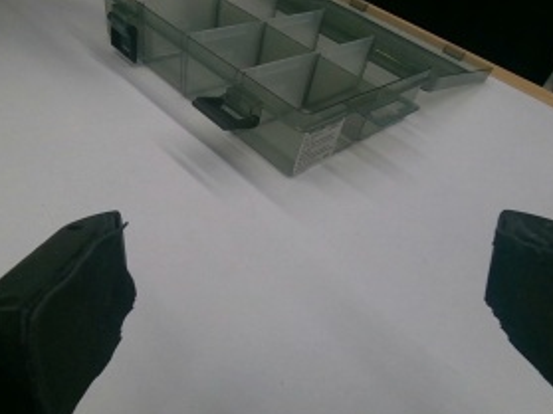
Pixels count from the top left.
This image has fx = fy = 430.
Input: From this vantage point, how far off is the box at (314, 149)? (Unit: millimeters)
Output: 234 millimetres
Input: Find the difference in distance from the camera, point (351, 68) versus point (415, 212). (Unit: millimeters)
Output: 67 millimetres
Input: Depth to point (179, 385), please. (Unit: millimeters)
Output: 146 millimetres
Input: Is the camera closer to point (104, 84) than to point (490, 80)? Reply YES or NO.
Output: YES
Input: Estimate how far from the lens point (264, 401) is. (Unit: millimeters)
Output: 148 millimetres
